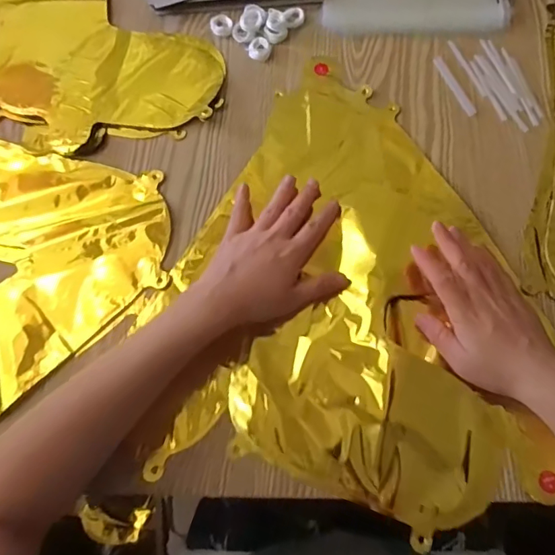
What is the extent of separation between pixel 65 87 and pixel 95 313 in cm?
25.2

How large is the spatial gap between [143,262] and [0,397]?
154 mm

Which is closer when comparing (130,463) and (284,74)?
(130,463)

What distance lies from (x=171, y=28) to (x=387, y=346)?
42.7 cm

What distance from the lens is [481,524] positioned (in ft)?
1.683

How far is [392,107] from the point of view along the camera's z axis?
469 millimetres

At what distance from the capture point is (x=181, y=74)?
1.674ft

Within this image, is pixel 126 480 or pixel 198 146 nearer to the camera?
pixel 126 480

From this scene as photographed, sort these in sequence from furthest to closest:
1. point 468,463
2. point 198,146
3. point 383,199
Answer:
1. point 198,146
2. point 383,199
3. point 468,463

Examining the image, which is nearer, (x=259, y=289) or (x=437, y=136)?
(x=259, y=289)

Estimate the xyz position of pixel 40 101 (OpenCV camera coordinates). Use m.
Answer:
(-0.243, -0.188, 0.520)

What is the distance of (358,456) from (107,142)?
1.274 feet

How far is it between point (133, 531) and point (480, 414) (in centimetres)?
79.8

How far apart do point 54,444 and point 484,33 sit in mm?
550

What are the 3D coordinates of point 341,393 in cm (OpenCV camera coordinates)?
(5.6, 9.2, 39.4)

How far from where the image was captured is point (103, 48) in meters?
0.535

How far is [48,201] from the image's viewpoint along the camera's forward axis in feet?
1.618

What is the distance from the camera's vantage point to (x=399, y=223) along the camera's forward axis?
0.437 meters

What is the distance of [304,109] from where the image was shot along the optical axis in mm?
479

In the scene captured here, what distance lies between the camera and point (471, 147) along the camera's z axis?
0.443 metres

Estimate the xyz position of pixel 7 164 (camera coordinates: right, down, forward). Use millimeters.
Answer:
(-262, -116, 505)

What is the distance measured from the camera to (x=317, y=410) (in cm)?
39.5

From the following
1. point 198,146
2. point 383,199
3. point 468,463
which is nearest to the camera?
point 468,463
